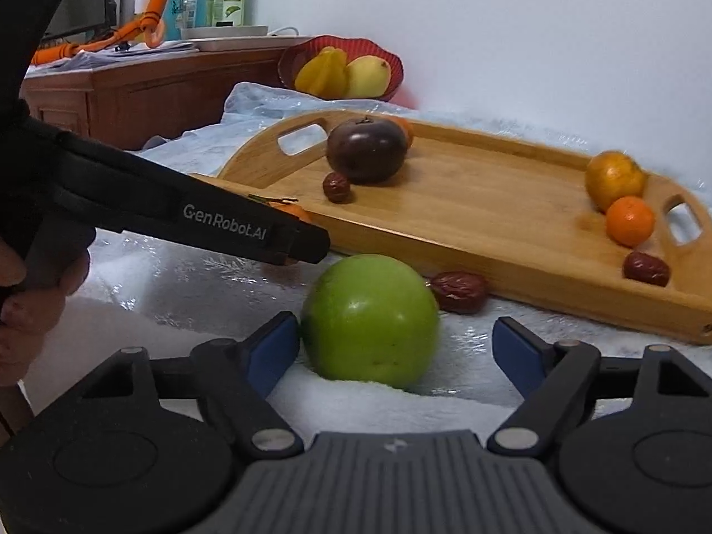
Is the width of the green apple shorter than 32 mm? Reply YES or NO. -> NO
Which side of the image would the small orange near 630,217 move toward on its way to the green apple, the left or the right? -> left
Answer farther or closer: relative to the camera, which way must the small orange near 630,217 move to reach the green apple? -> closer
